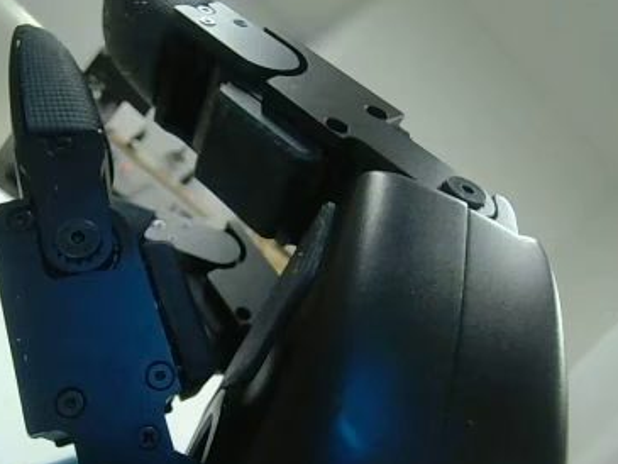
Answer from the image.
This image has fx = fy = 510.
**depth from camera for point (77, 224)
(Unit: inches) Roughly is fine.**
Roughly 3in

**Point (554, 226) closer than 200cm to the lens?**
Nope

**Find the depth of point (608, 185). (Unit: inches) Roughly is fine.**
Roughly 151in

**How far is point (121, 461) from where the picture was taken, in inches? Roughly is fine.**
Roughly 3in

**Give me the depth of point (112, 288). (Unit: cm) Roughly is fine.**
Roughly 7cm

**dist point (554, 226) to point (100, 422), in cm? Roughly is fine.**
Roughly 405cm

